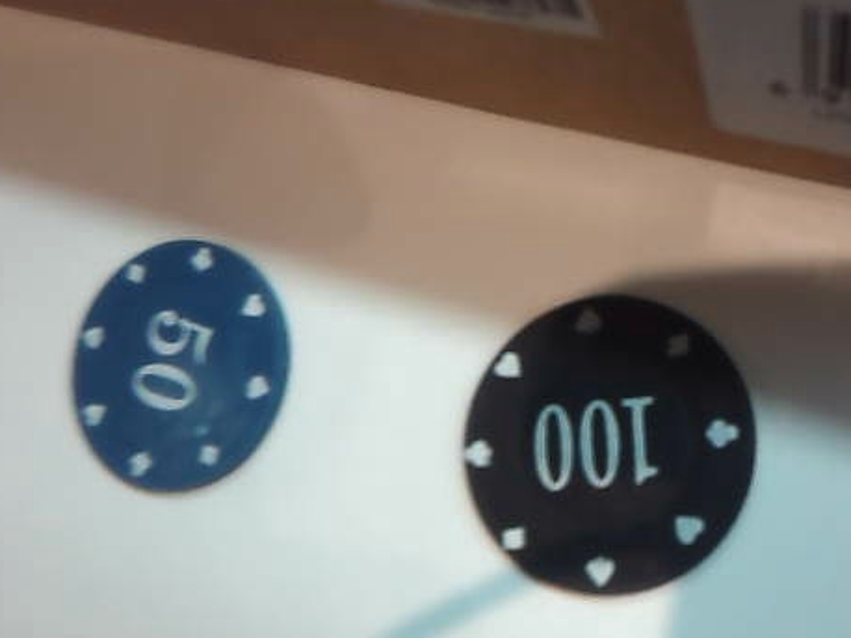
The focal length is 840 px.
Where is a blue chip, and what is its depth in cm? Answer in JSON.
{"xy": [179, 363], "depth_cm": 13.0}
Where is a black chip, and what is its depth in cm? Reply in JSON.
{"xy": [612, 443], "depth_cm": 10.9}
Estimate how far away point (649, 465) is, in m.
0.108
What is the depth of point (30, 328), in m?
0.141
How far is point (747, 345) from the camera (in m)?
0.106
